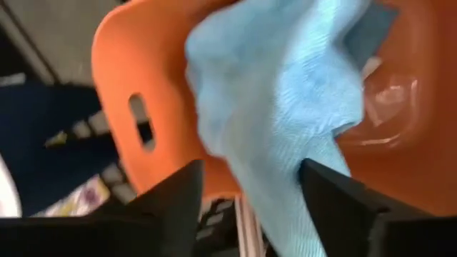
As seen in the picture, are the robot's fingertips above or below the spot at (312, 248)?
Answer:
Above
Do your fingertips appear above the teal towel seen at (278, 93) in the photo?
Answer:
No
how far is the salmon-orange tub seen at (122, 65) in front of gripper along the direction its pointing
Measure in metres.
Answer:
0.109 m
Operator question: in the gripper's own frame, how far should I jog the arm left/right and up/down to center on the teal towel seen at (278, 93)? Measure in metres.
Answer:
Right 0.010 m, then up 0.034 m
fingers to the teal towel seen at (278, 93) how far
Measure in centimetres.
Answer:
3.7 cm
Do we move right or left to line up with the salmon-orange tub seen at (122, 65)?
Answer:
Left
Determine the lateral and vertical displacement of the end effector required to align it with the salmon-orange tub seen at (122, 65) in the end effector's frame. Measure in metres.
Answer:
Left 0.105 m, then up 0.038 m
